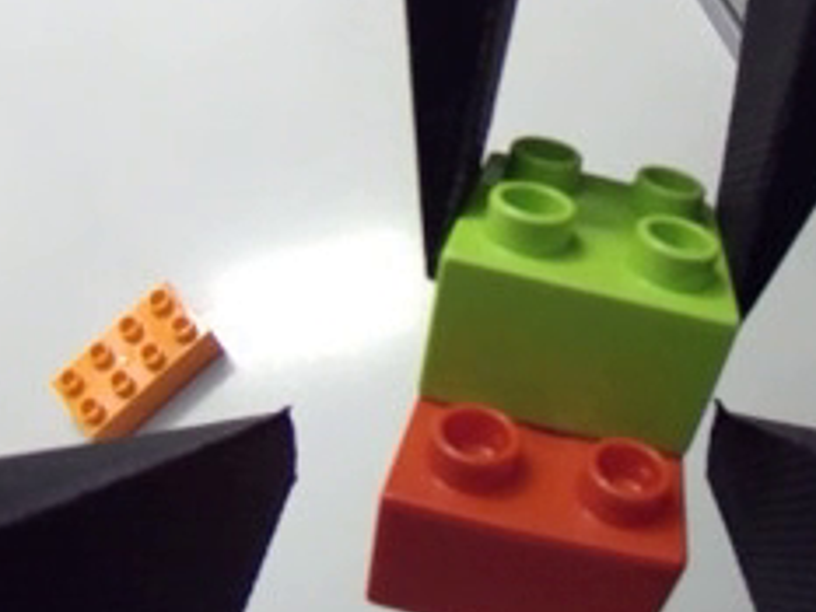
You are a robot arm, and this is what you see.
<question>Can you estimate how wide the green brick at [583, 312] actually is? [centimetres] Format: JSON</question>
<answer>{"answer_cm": 3.0}</answer>
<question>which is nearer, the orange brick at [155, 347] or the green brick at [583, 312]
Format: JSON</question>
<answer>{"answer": "green brick"}</answer>
